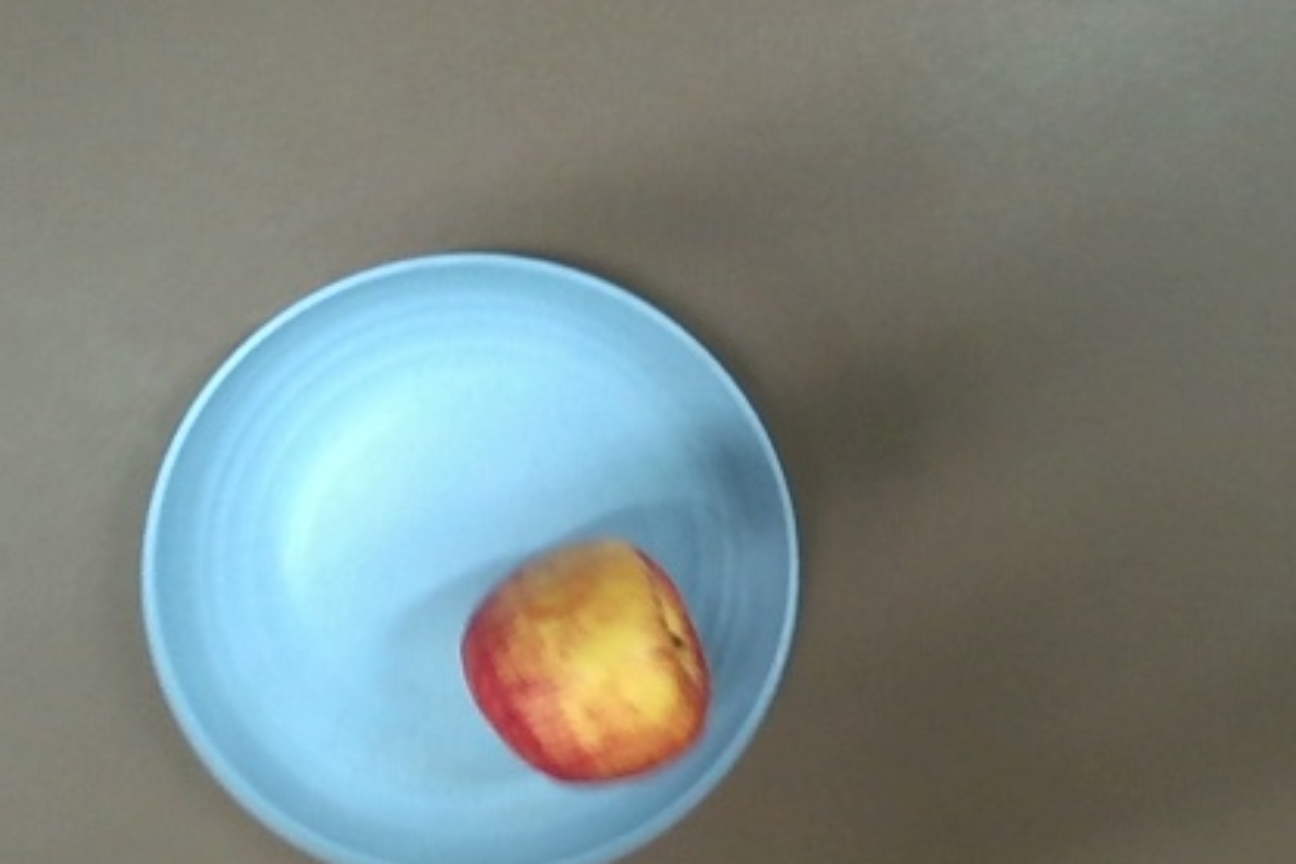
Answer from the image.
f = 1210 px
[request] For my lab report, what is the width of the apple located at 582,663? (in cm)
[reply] 6.4 centimeters.
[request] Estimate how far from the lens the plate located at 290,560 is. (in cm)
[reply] 38.3 centimeters.
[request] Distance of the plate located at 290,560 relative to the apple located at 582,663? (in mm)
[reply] 110 millimeters.
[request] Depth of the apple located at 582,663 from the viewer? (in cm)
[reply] 33.8 centimeters.
